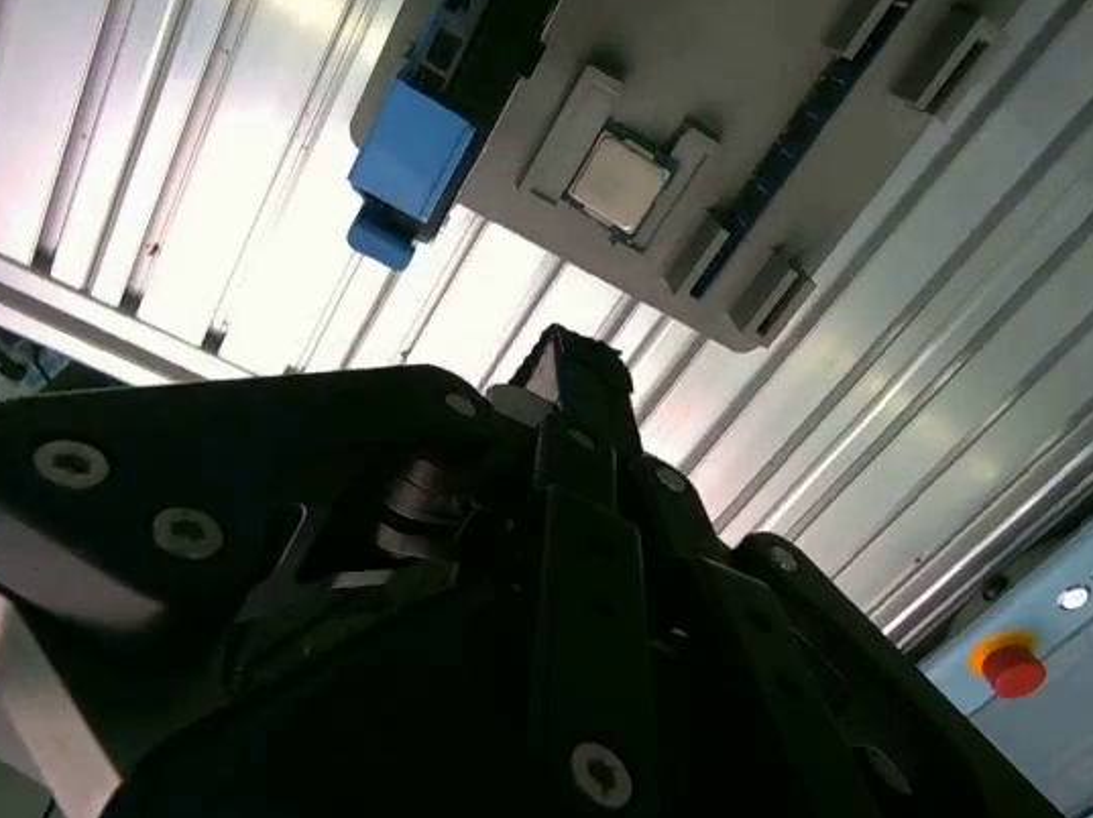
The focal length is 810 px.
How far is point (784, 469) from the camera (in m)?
0.43
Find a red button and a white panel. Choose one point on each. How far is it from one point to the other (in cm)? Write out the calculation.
Red button: pixel (1010, 662), depth: about 43.0 cm
White panel: pixel (1071, 599), depth: about 42.5 cm
Difference in the image plane: about 4.6 cm
Depth difference = 43.0 - 42.5 = 0.5 cm
Distance = sqrt(difference in the image plane^2 + depth difference^2) = sqrt(4.6^2 + 0.5^2) = 4.6 cm
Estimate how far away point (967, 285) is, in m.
0.38
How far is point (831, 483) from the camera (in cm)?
43.5
